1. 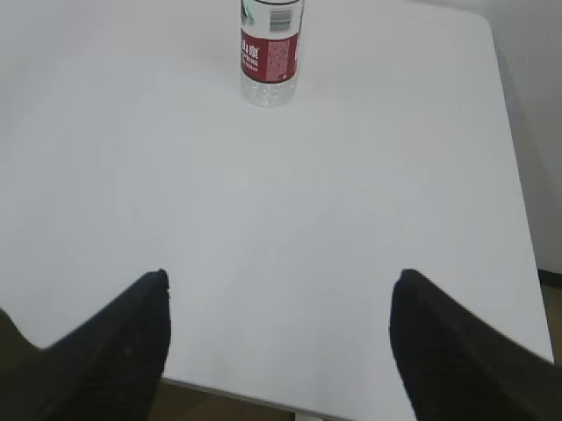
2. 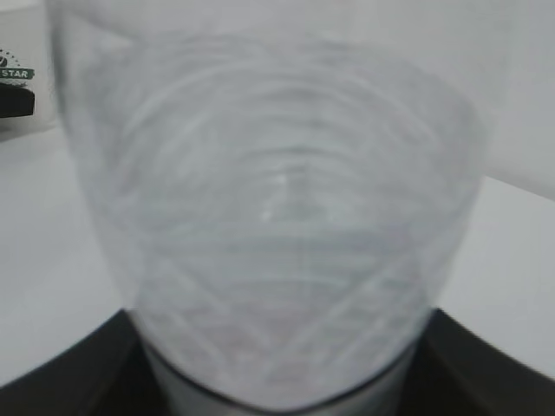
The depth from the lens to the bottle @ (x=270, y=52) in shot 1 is 43.3 cm.
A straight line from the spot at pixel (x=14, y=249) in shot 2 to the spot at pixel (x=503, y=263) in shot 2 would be 36.3 cm long.
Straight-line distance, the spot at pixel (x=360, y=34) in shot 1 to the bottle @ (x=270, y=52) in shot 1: 21.8 cm.
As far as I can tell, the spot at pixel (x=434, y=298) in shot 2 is 29.8 cm from the camera.
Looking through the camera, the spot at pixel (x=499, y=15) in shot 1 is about 66.1 cm away.
